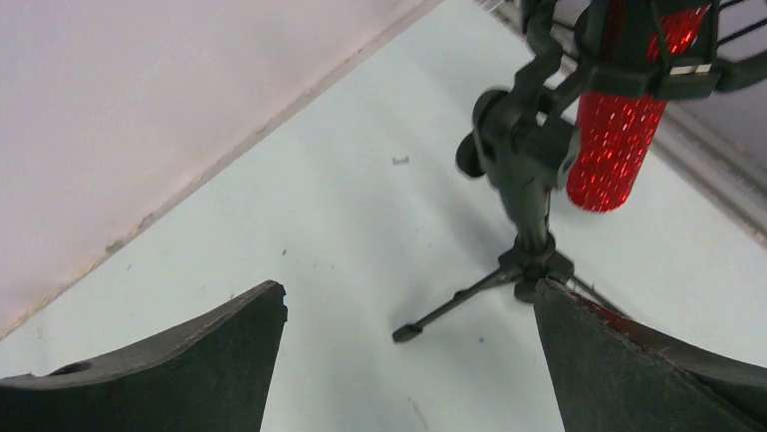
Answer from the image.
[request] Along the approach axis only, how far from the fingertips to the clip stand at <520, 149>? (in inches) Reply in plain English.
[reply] Counting only the direction the gripper points, the clip stand at <520, 149> is ahead of the jaw tips by 1.0 inches.
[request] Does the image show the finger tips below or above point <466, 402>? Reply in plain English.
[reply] In the image, the finger tips are above point <466, 402>.
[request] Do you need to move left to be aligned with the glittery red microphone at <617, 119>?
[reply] no
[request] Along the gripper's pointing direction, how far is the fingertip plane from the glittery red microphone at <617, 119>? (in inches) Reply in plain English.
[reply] For the fingertips to be even with the glittery red microphone at <617, 119>, the arm must advance 3.2 inches.
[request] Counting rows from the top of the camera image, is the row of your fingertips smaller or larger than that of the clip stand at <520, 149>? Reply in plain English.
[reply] The row number is larger for the fingertips.
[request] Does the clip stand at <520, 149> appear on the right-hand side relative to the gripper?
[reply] yes
